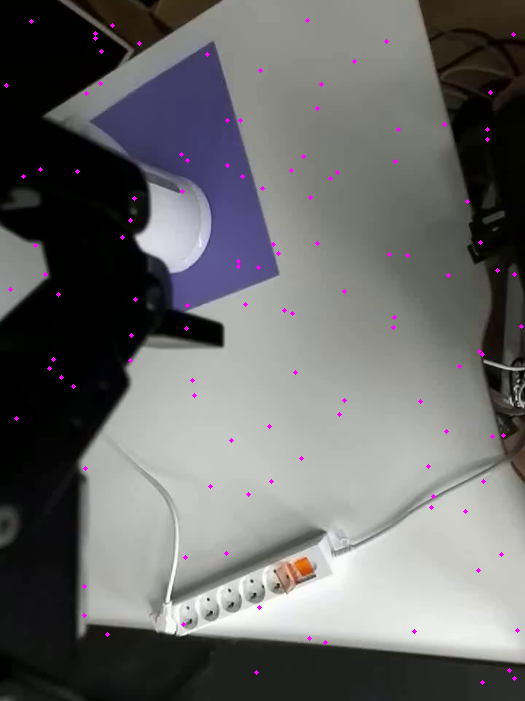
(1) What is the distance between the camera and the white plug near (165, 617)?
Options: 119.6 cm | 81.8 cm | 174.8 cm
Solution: 81.8 cm
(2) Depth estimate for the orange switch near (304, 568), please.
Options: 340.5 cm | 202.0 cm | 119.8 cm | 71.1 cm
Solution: 71.1 cm
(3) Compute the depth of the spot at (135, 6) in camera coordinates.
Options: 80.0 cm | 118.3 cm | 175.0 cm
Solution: 118.3 cm
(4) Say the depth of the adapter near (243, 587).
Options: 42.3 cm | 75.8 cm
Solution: 75.8 cm
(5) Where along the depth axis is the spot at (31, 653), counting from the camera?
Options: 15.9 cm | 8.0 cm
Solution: 8.0 cm
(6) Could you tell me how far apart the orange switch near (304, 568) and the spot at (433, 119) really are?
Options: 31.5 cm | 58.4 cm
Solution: 58.4 cm
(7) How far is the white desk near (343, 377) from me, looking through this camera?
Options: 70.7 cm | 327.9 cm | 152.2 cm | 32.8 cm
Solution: 70.7 cm
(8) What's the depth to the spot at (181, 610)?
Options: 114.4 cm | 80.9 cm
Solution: 80.9 cm
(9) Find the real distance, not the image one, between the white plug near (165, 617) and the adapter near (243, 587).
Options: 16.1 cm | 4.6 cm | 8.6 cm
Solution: 16.1 cm
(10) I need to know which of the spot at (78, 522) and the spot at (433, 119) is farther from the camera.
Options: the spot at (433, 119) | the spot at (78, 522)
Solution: the spot at (433, 119)
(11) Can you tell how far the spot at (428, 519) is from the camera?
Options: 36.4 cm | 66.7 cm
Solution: 66.7 cm
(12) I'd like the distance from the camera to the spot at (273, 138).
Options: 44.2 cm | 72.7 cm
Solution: 72.7 cm
